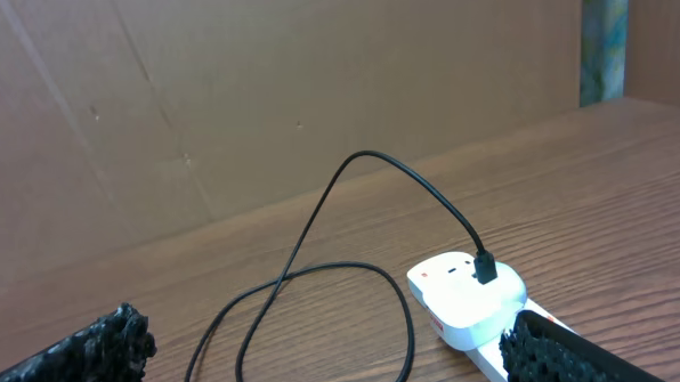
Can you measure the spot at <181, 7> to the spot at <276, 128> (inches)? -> 8.6in
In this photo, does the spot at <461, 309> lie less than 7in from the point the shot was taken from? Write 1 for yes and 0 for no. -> 0
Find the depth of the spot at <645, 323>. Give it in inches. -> 10.9in
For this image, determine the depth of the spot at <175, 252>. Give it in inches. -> 22.8in
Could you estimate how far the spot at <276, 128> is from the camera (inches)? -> 23.7in
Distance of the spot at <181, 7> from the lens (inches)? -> 20.6in
